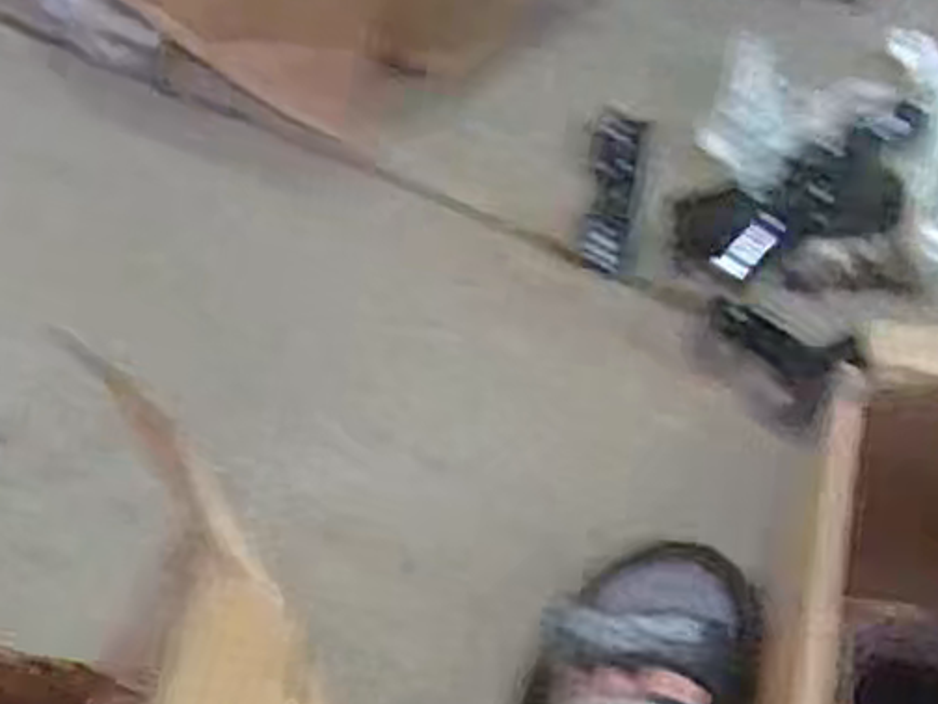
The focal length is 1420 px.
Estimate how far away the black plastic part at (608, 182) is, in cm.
88.0
